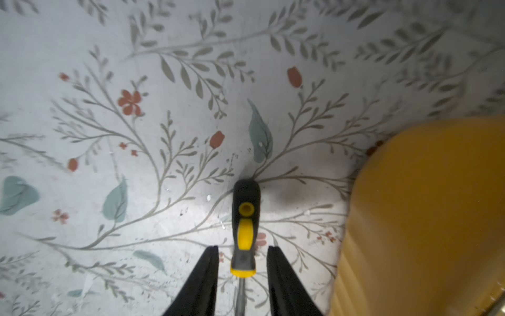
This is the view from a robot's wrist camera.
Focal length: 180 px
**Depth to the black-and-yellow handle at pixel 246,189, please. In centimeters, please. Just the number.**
9.4

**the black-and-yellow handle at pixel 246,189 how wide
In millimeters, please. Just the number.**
14

